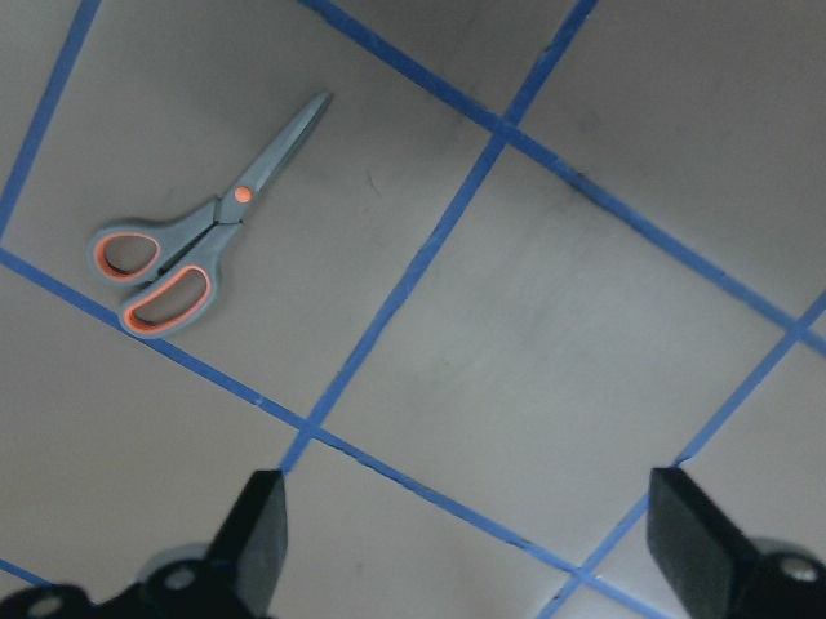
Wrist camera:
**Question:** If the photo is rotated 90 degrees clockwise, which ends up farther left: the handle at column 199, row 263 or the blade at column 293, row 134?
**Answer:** The handle.

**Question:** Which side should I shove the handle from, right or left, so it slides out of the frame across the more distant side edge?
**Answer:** Left.

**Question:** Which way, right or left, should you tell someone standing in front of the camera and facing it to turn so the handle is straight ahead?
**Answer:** Right.

